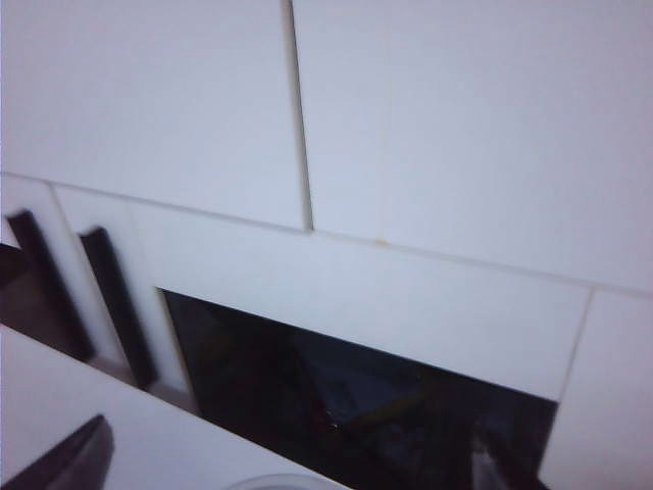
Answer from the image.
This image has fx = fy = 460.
Looking through the camera, the point at [359, 151] is about 20 centimetres away.
The point at [563, 341] and the point at [429, 172] are 10 centimetres apart.
The range from the camera to the point at [407, 406] is 27 centimetres.
Of the point at [429, 172] and the point at [7, 462], the more distant from the viewpoint is the point at [7, 462].
From the lens, the point at [574, 366] is about 21 centimetres away.
The point at [301, 170] lies at roughly 22 centimetres from the camera.
The distance from the camera to the point at [563, 341] is 20 centimetres.
Measured in 3D, the distance from the point at [359, 151] to the point at [301, 170] is 3 centimetres.
